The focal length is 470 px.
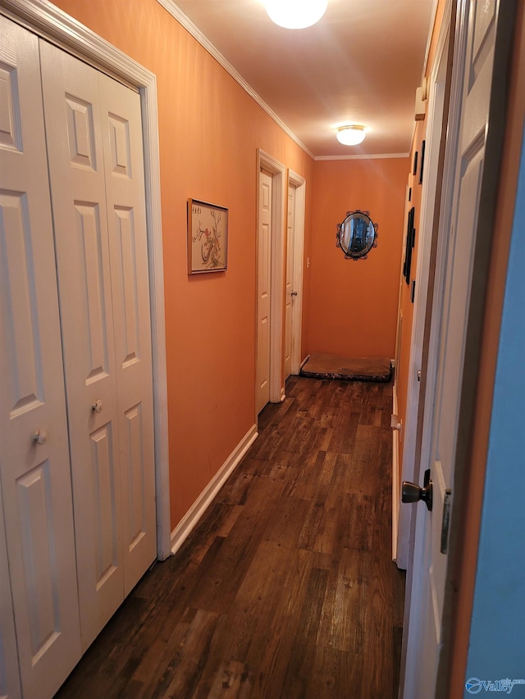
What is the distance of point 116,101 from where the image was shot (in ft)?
5.27

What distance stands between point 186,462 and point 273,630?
881mm

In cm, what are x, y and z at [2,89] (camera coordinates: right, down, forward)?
(-65, -65, 116)

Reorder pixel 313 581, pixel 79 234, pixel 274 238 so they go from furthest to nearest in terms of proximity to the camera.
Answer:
1. pixel 274 238
2. pixel 313 581
3. pixel 79 234

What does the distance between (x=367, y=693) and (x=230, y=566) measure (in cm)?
80

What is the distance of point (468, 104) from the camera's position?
0.73m

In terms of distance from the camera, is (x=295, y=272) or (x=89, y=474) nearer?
(x=89, y=474)

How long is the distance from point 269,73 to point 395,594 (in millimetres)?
2781

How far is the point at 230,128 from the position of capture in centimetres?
268

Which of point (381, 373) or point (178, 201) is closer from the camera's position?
point (178, 201)

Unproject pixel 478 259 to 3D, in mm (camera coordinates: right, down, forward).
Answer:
(256, -107, 551)

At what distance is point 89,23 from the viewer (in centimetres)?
144

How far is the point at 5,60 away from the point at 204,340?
60.9 inches

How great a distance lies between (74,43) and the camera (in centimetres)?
138

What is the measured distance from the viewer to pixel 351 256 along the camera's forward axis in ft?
18.4

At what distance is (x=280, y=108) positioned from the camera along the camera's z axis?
3.39 metres

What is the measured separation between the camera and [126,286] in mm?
1748

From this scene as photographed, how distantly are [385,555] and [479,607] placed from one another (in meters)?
1.93

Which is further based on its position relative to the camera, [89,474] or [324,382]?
[324,382]

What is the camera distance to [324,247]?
5.66 metres

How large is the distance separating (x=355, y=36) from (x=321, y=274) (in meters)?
3.60

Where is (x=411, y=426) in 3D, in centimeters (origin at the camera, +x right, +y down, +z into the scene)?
(66, 34, 207)

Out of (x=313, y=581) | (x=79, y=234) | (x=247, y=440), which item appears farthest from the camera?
(x=247, y=440)
